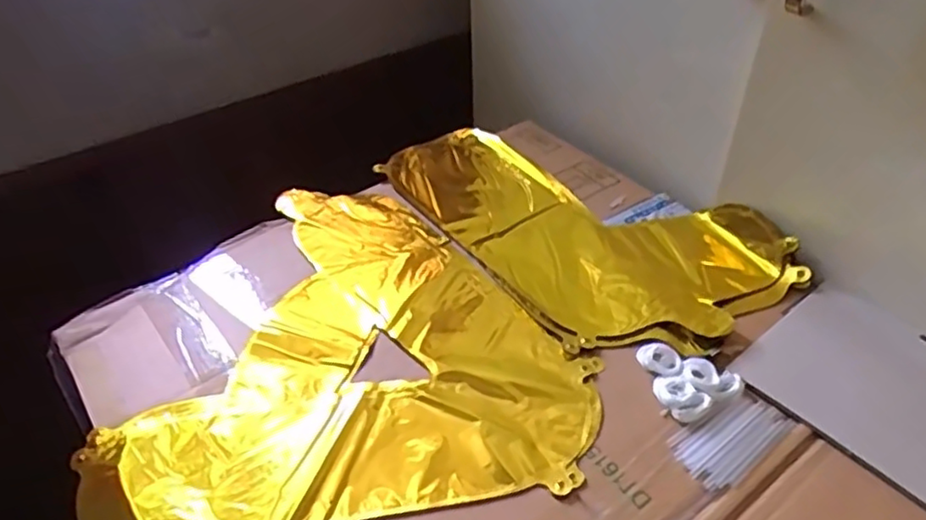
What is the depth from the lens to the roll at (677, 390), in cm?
50.5
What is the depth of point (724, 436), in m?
0.48
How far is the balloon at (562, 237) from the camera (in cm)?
68.0
